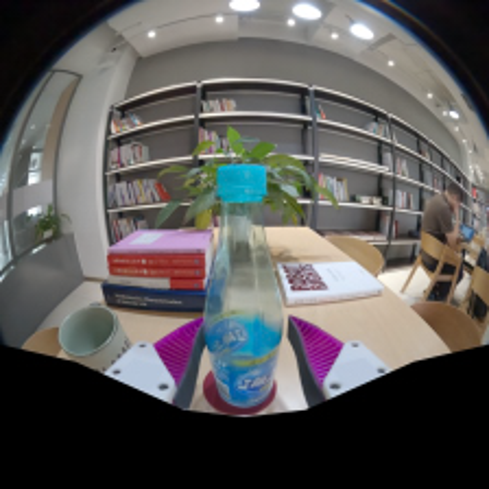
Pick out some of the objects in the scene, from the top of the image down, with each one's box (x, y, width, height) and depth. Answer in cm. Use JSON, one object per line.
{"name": "red book", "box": [155, 181, 15, 20], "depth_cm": 173.9}
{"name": "pink book", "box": [109, 229, 105, 26], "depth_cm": 35.2}
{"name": "wooden chair", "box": [327, 236, 57, 41], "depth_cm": 77.2}
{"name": "red book", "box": [107, 253, 105, 18], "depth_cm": 30.8}
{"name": "white book", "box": [277, 262, 107, 44], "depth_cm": 39.3}
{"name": "red book", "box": [109, 266, 96, 13], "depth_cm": 30.8}
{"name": "white book", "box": [107, 275, 63, 15], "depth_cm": 31.3}
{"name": "dark blue book", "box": [103, 282, 104, 30], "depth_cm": 30.9}

